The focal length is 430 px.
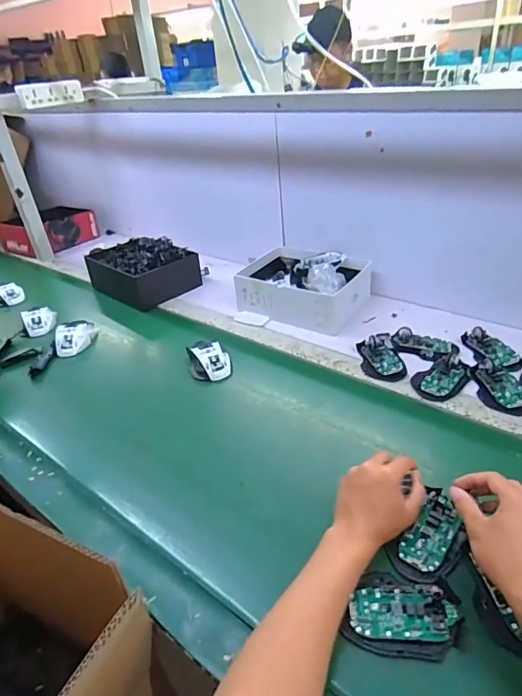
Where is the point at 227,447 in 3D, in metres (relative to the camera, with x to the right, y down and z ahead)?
(-0.050, 0.151, 0.660)

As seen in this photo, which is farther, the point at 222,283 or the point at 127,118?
the point at 127,118

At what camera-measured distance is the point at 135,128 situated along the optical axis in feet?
4.46

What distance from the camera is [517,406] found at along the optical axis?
0.62m

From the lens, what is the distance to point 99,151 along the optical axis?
1.42 meters

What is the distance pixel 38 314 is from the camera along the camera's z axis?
3.153ft

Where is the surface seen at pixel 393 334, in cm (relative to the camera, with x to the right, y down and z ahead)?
(25.1, -2.6, 81.3)

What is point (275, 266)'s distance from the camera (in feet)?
3.33

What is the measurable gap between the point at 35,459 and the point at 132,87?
121.3 cm

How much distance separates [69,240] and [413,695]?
146.7 centimetres

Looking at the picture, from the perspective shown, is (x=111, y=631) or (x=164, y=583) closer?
(x=111, y=631)

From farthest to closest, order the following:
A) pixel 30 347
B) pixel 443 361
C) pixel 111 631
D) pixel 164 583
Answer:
pixel 30 347 → pixel 443 361 → pixel 164 583 → pixel 111 631

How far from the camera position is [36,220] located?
1.25 m

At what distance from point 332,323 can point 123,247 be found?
615 millimetres

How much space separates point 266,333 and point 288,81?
132.9cm

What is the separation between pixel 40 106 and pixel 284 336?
3.032ft

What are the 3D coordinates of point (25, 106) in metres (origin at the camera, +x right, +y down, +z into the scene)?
(-0.597, -0.613, 1.107)

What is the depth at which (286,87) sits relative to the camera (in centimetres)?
167.7

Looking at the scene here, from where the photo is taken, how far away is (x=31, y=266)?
1.36 m

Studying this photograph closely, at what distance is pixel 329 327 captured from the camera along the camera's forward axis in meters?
0.83

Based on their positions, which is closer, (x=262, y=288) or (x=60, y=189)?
(x=262, y=288)

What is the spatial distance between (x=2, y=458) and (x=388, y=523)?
21.09 inches

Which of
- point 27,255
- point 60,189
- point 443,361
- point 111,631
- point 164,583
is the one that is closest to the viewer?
point 111,631
